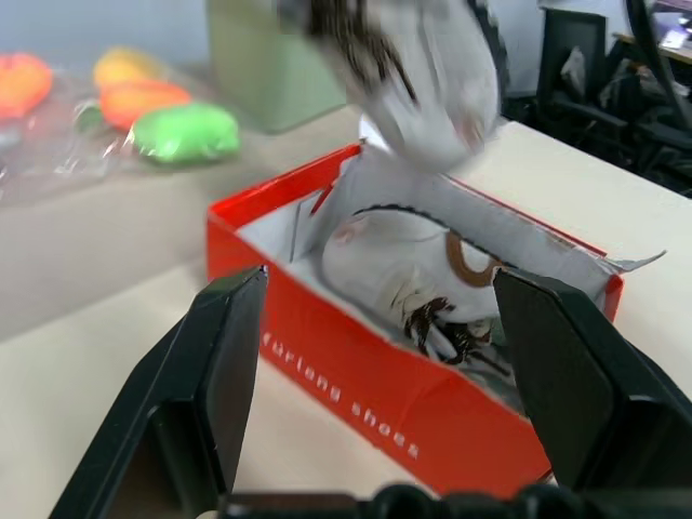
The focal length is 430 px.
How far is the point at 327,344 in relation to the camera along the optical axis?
215 millimetres

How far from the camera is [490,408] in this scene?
174 mm

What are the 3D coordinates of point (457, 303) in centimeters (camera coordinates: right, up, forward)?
(7.0, -2.6, 26.2)

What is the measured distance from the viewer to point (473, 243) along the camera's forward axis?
29.1 centimetres

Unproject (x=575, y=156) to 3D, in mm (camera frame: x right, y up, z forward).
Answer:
(357, 163, 649)

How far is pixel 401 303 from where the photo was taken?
272mm

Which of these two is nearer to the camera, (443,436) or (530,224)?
(443,436)

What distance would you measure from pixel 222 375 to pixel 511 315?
64mm

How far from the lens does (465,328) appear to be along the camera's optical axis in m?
0.259

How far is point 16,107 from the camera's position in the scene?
383mm

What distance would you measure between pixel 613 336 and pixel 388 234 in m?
0.213

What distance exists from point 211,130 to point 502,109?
11.27 inches

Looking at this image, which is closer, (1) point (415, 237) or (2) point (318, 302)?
(2) point (318, 302)

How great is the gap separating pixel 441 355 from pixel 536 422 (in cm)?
17.9

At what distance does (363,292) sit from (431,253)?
53 mm

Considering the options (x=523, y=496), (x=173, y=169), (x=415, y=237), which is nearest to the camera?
(x=523, y=496)

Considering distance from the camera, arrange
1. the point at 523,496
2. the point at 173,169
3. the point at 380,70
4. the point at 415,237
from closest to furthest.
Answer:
the point at 523,496 < the point at 380,70 < the point at 415,237 < the point at 173,169

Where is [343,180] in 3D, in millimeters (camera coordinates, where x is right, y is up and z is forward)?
(0, 61, 318)

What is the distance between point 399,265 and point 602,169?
0.521 meters

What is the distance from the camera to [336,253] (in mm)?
299

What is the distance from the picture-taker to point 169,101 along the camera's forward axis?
1.415 ft

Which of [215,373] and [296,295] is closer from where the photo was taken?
[215,373]

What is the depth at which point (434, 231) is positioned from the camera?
0.275 m
